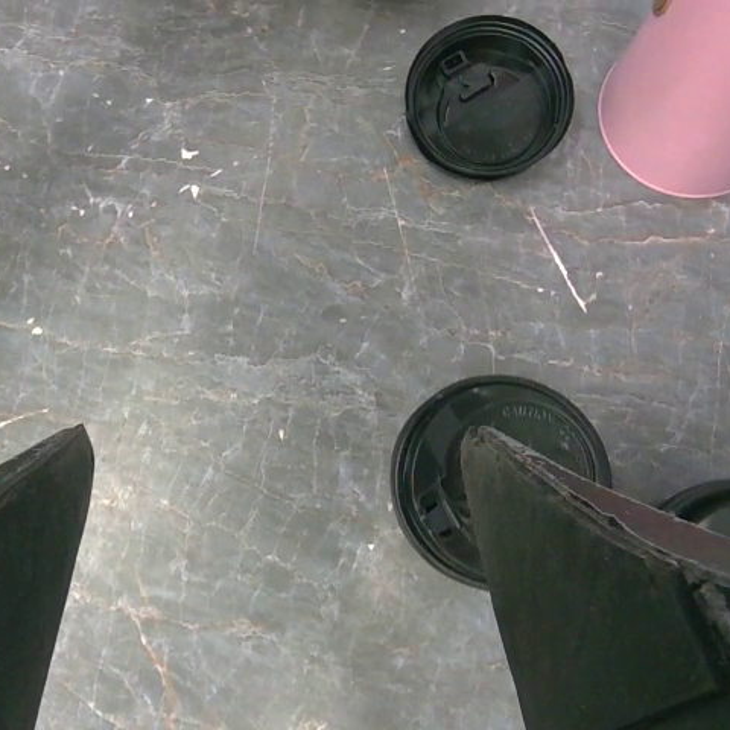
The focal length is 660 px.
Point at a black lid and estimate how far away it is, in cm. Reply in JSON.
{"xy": [488, 79], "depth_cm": 37.9}
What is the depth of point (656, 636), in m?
0.073
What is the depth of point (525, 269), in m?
0.380
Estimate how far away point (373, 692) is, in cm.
35.2
